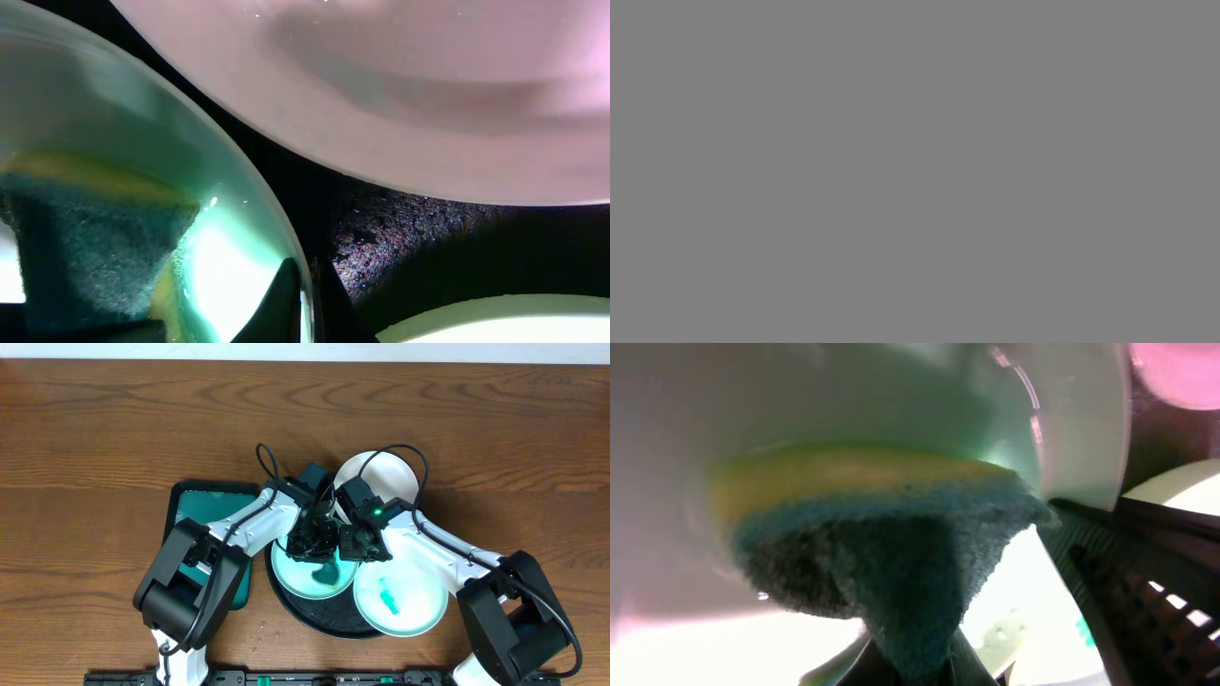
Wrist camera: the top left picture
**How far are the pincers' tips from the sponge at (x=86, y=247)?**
approx 6.0cm

